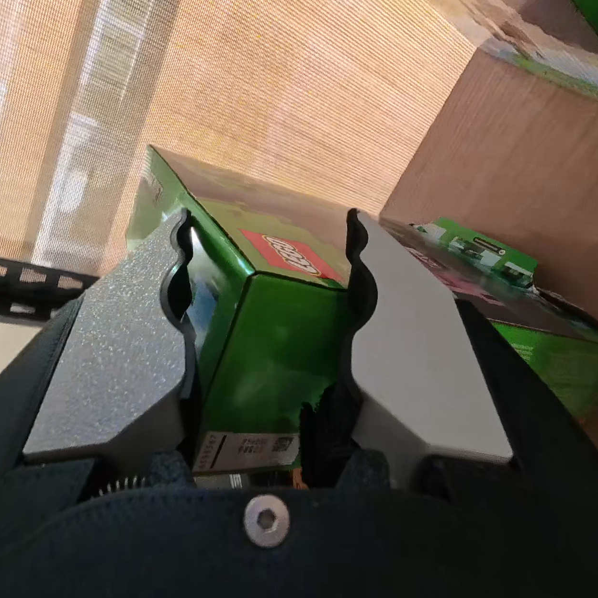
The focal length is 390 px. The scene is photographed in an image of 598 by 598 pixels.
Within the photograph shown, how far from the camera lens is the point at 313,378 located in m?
0.124

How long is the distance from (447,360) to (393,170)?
40.9 centimetres

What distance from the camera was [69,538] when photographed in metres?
0.049

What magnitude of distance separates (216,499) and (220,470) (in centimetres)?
7.4

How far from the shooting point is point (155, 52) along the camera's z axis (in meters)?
0.285

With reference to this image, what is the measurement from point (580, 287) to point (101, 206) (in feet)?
1.246

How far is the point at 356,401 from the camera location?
0.073 meters

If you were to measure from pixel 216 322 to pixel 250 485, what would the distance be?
0.280 ft

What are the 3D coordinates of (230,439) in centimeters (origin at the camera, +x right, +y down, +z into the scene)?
(-2.1, 4.1, 11.9)

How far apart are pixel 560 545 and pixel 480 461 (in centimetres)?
1.2

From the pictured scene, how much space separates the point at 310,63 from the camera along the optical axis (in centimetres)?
34.3

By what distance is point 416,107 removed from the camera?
1.364ft

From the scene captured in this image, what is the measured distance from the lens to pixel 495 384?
76mm

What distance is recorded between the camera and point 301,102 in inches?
14.11

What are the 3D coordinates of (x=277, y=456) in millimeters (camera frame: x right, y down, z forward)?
(-8, 51, 133)

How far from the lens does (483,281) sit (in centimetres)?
23.5

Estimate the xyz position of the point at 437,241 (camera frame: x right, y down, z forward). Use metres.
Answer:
(0.109, -0.047, 0.312)
